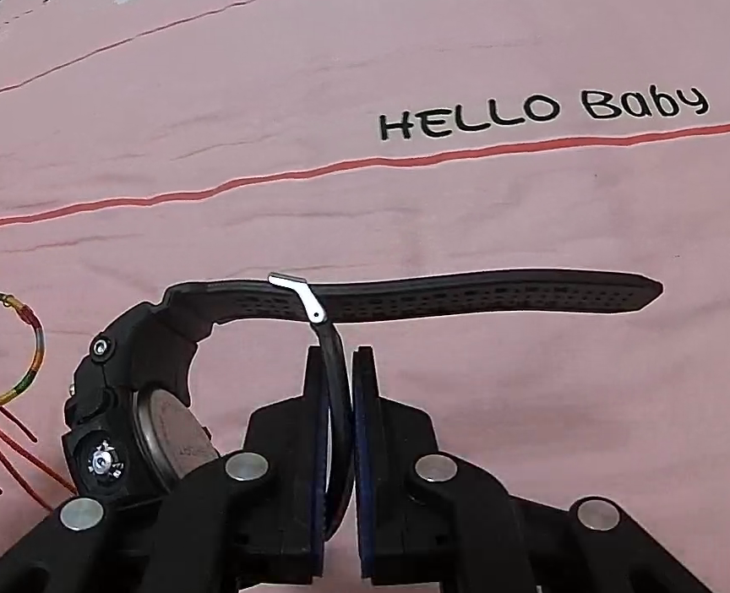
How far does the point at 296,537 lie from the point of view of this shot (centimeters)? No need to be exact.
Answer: That's 7 centimeters.
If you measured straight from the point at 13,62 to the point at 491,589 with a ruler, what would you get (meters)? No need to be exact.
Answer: Just about 0.75 meters.
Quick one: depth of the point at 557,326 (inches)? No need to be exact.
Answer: Roughly 8 inches.
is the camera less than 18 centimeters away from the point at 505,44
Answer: no
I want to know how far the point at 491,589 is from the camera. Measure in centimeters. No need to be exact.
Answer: 6 centimeters from the camera.
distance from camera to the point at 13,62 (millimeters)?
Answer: Close to 517 millimeters.
